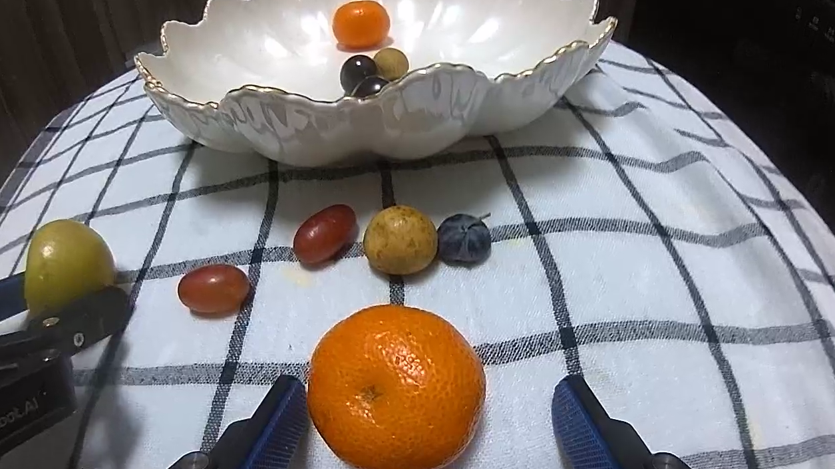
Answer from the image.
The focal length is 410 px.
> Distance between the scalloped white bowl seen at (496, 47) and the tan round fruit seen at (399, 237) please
distance from the scalloped white bowl seen at (496, 47) to the tan round fruit seen at (399, 237) is roughly 206 millimeters
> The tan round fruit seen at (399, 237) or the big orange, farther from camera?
Depth comparison of the tan round fruit seen at (399, 237) and the big orange: the farther is the tan round fruit.
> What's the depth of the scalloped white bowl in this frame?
From the viewpoint of this photo, the scalloped white bowl is 268 millimeters away.
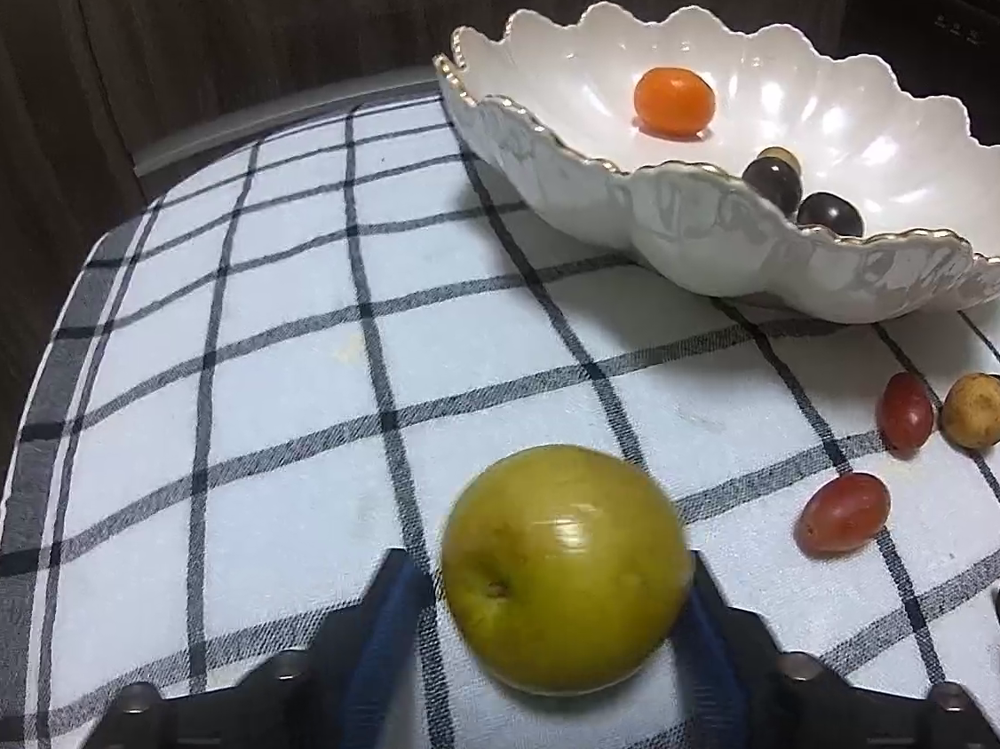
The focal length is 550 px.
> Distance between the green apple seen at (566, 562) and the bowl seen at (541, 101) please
distance from the green apple seen at (566, 562) to the bowl seen at (541, 101) is roughly 248 millimeters
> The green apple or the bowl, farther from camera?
Depth comparison of the green apple and the bowl: the farther is the bowl.
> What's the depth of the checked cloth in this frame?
From the viewpoint of this photo, the checked cloth is 164 millimeters away.
